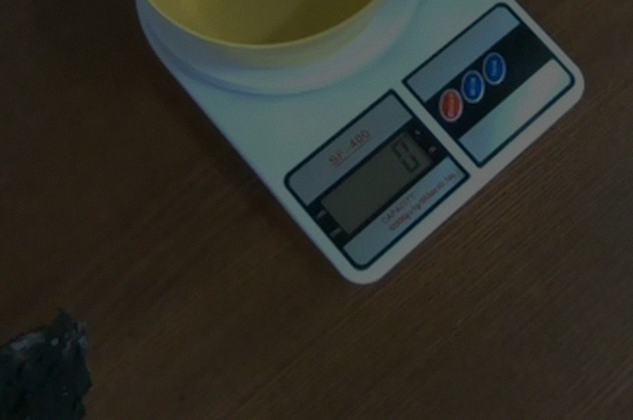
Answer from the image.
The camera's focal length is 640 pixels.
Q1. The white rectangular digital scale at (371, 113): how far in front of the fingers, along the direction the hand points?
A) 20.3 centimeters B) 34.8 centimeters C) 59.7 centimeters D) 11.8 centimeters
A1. A) 20.3 centimeters

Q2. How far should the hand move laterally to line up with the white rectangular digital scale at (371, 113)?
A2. Left: 0.8 centimeters

